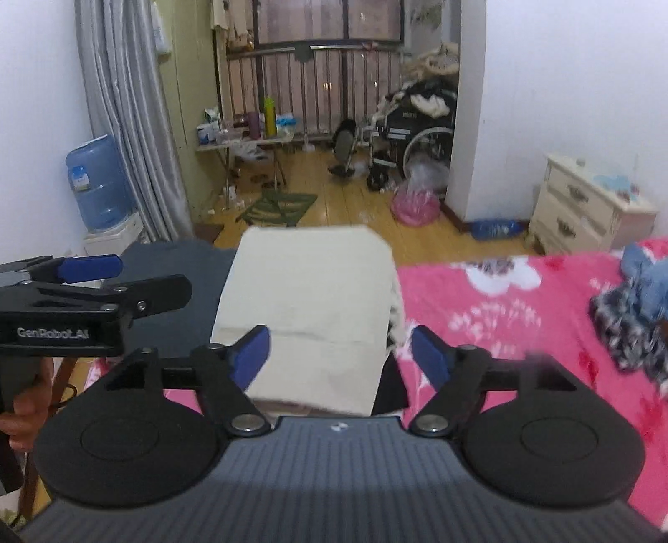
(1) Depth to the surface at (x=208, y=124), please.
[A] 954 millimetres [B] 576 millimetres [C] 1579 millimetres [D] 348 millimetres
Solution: [C] 1579 millimetres
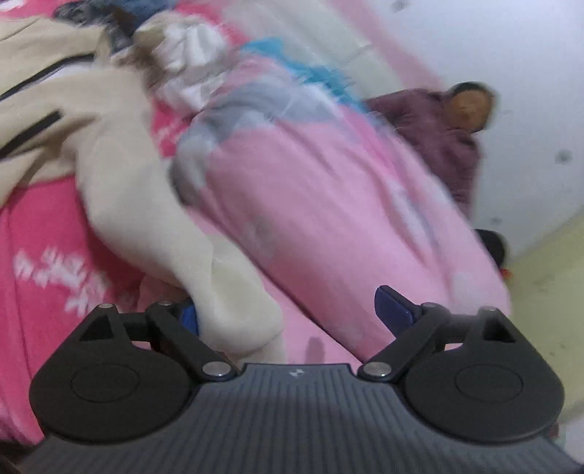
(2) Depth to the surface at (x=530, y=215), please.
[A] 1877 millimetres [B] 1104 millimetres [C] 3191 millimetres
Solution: [B] 1104 millimetres
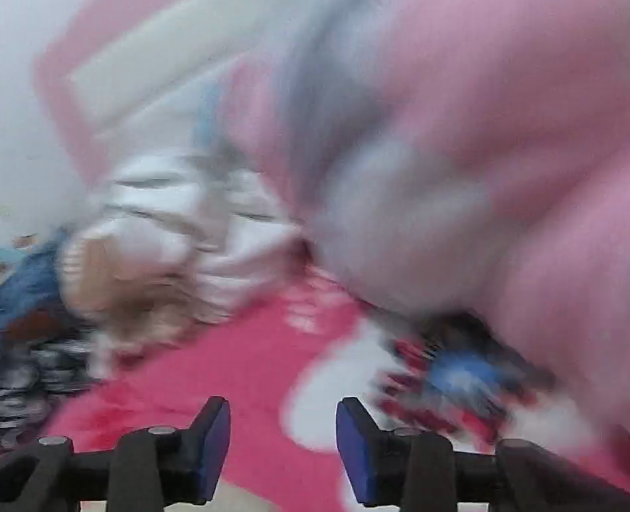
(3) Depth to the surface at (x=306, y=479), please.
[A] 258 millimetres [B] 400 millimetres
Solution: [A] 258 millimetres
